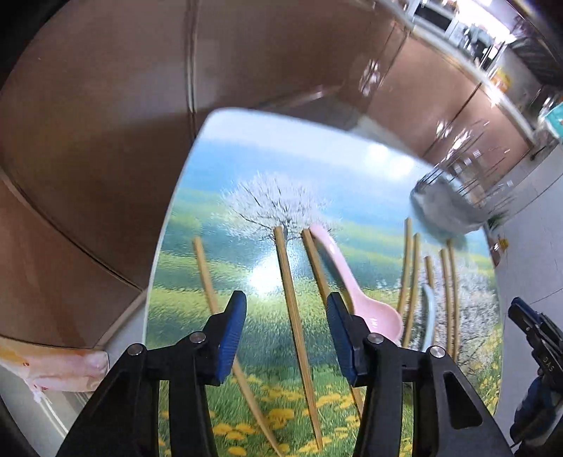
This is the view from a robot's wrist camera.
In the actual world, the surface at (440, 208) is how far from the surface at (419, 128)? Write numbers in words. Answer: Forty-two inches
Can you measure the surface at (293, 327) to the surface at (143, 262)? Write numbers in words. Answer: Sixteen inches
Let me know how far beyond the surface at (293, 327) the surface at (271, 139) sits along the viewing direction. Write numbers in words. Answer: Four inches
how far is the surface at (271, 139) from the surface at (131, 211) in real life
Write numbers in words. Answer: Ten inches
